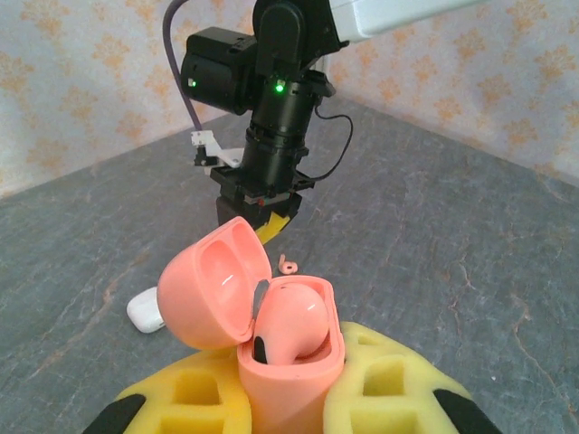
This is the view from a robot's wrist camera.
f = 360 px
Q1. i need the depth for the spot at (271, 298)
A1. approximately 3 inches

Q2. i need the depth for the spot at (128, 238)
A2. approximately 18 inches

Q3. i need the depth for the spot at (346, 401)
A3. approximately 2 inches

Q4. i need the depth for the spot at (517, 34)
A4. approximately 23 inches

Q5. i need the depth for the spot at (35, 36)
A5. approximately 19 inches

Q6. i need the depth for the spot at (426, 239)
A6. approximately 19 inches

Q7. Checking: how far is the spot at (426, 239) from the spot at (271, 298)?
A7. approximately 18 inches

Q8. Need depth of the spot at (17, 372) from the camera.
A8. approximately 13 inches

